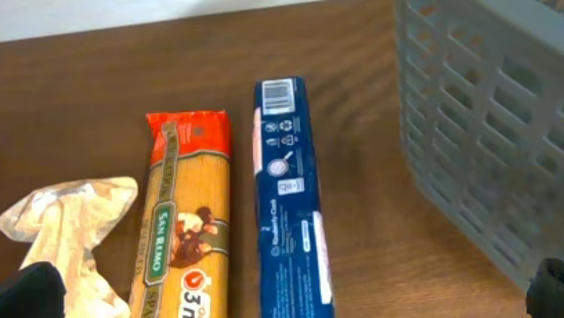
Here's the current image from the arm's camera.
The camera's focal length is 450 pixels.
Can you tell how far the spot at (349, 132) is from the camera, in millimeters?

about 493 mm

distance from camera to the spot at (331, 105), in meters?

about 0.519 m

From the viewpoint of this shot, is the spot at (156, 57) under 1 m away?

yes

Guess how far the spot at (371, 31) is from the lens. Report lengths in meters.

about 0.584 m

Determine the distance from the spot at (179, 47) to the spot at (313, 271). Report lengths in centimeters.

about 39.9 cm

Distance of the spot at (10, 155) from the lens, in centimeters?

about 53.8 cm

